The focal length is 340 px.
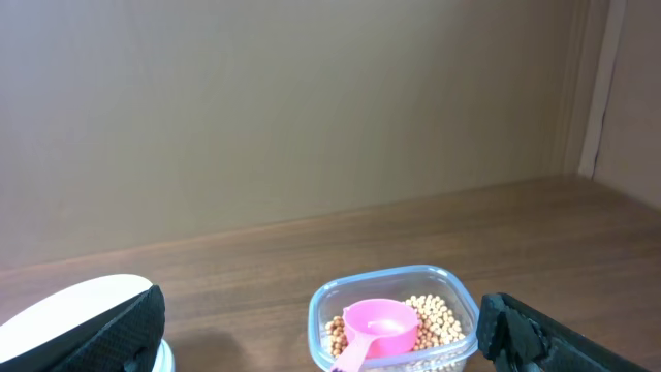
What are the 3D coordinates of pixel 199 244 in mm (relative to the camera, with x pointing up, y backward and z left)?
(-112, -633, 241)

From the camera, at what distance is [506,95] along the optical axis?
0.604 metres

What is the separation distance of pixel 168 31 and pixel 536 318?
59.4 centimetres

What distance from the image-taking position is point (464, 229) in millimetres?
551

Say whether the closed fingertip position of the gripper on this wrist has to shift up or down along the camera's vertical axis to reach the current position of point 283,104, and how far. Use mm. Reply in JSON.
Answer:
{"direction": "up", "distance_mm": 173}

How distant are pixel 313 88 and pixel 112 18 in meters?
0.322

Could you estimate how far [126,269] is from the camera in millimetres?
591

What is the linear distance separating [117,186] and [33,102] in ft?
0.589

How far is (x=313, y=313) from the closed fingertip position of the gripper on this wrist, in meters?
0.255

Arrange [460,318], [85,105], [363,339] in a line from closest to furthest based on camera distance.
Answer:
[363,339] → [460,318] → [85,105]

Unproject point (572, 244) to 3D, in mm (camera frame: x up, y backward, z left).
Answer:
(-85, -479, -355)

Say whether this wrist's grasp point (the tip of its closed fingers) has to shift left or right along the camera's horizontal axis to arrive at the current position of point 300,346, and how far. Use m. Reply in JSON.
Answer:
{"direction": "left", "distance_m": 0.031}

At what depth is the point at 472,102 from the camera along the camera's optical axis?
60.4cm

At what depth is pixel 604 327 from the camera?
352mm

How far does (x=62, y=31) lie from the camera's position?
1.651ft

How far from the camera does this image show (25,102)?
54.0cm

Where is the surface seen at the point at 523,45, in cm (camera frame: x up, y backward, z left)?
(24.0, -57.2, -33.8)

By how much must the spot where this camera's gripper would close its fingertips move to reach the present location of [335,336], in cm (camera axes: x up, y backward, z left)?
(-12.1, -25.1, -0.9)

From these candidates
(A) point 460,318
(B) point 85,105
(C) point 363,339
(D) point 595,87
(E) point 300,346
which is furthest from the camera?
(D) point 595,87

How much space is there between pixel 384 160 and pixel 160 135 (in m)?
0.404

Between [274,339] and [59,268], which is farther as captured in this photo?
[59,268]

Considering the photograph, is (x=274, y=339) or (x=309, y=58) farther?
(x=309, y=58)

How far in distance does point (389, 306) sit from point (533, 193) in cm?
43.2

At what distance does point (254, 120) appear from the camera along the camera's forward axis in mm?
583

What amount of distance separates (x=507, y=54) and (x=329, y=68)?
310mm

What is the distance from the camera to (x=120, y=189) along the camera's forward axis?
24.13 inches

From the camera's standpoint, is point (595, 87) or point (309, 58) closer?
point (309, 58)
